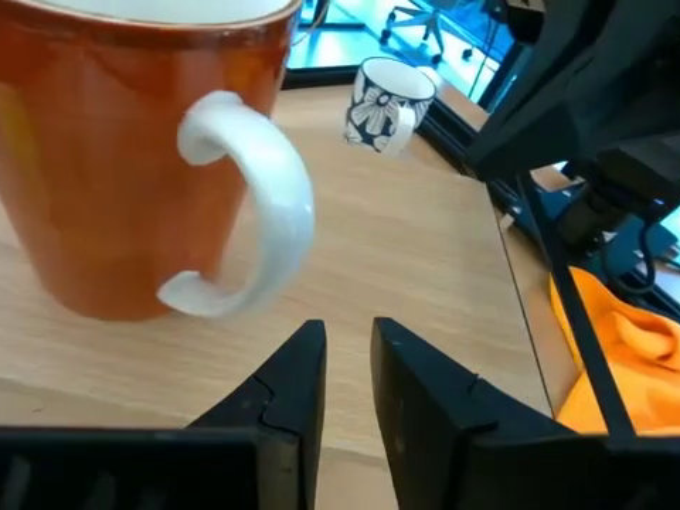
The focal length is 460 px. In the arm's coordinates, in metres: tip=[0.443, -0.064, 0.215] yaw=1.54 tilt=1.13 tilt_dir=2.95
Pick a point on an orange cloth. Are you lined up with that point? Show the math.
Orange cloth: at (679, 380)
Where the gripper would land, going straight down: (261, 447)
Error right in the picture ≈ 0.383 m
Error up in the picture ≈ 0.131 m
Picture right, in the arm's axes = (cos(yaw), sin(yaw)) = (cos(1.54), sin(1.54)) = (0.031, 1.000)
Picture up, in the arm's axes = (-sin(yaw), cos(yaw)) = (-1.000, 0.031)
Move = error right × picture right + error up × picture up = 0.383 × (0.031, 1.000) + 0.131 × (-1.000, 0.031) = (-0.119, 0.387) m
Goal = tip + move = (0.443, -0.064) + (-0.119, 0.387) = (0.324, 0.323) m
Distance to move = √((-0.119)² + 0.387²) = 0.405 m
Lined up (within 0.02 m)? 0.405 ≥ 0.02, so no
